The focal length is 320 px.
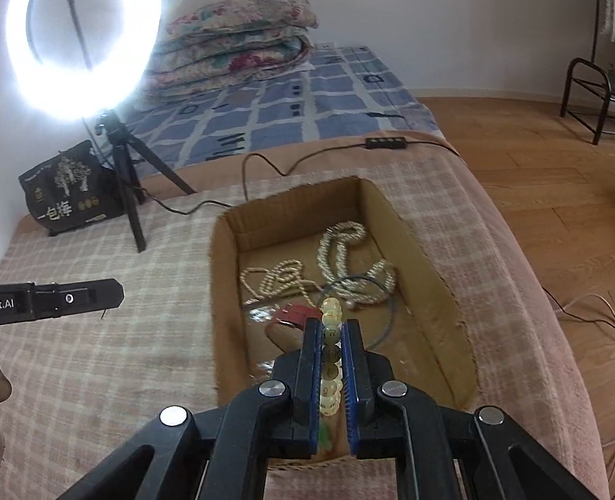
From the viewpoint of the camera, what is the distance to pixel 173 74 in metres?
0.934

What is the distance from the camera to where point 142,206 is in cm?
49.4

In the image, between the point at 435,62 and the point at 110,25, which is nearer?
the point at 110,25

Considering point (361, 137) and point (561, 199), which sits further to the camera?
point (561, 199)

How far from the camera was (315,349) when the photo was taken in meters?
0.100

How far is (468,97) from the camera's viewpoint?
1.425m

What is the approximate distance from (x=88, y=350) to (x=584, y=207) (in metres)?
1.299

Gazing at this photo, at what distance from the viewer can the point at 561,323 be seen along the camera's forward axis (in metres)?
0.531

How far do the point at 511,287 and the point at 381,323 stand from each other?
134 mm

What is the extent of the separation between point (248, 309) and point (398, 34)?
1.523 m

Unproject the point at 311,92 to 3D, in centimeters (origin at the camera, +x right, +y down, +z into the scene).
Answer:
(0.6, -43.7, 80.3)

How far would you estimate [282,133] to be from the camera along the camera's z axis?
0.628 meters

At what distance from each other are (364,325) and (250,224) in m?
0.166

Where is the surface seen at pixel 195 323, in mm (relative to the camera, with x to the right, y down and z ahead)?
(-117, 78, 313)

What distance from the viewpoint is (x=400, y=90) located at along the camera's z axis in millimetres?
744

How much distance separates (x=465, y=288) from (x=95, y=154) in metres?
0.562

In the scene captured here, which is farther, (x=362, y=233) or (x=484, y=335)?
(x=362, y=233)

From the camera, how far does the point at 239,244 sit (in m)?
0.361

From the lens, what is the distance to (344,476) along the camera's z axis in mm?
191

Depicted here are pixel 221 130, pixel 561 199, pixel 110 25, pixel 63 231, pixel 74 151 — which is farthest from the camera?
pixel 561 199

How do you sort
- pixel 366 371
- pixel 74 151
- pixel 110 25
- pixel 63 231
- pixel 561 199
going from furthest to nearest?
1. pixel 561 199
2. pixel 63 231
3. pixel 74 151
4. pixel 110 25
5. pixel 366 371

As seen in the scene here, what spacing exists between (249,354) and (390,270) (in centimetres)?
15.5

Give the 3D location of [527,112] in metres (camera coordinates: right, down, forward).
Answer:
(1.151, -0.723, 1.257)
